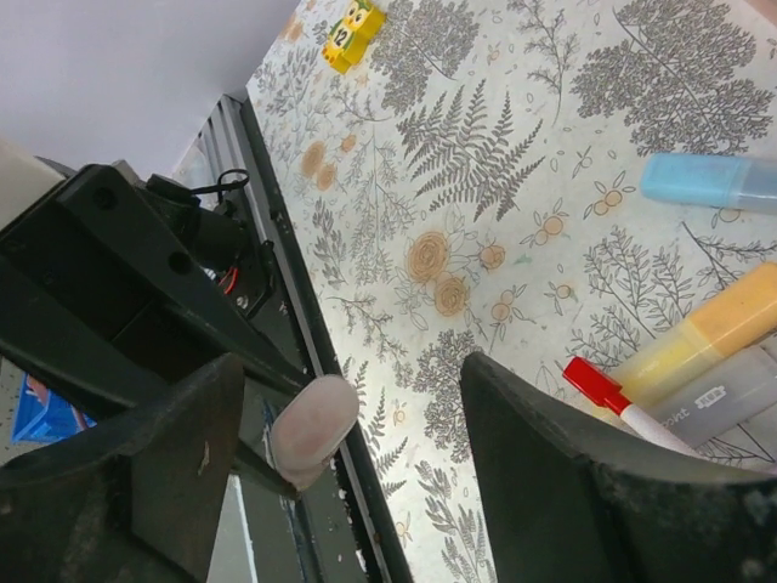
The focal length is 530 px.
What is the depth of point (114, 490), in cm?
6.6
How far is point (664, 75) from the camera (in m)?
0.289
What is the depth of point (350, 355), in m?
0.424
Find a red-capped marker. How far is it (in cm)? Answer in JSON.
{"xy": [583, 375], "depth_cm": 25.4}
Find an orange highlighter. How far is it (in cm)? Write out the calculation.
Location: (766, 298)
Edges: (694, 310), (726, 357)
Size in pixels = √((726 - 694)² + (357 - 310)²) = 57 px
Physical size ≈ 2.3 cm
Distance = focal length × physical size / size in pixels = 530 × 2.3 / 57 = 21.4 cm
